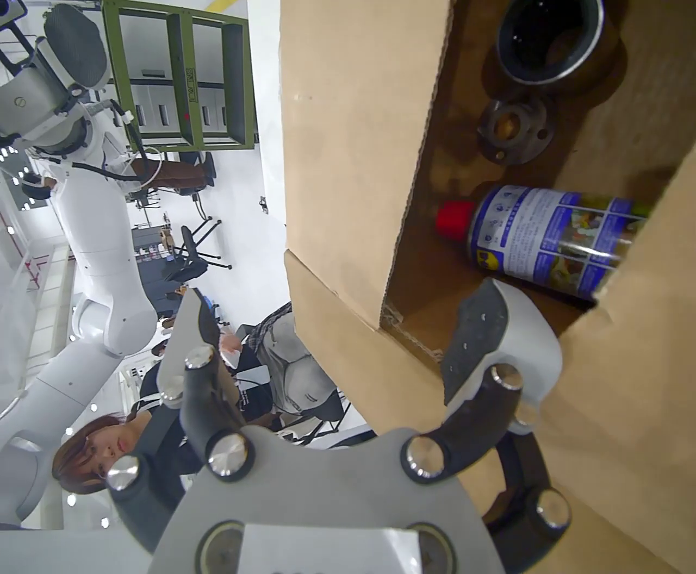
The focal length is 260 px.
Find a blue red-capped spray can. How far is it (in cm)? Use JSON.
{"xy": [544, 239], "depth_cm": 14.8}
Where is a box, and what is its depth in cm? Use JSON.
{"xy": [348, 163], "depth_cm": 12.2}
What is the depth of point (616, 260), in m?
0.122
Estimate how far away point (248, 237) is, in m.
2.490
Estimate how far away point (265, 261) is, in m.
2.333
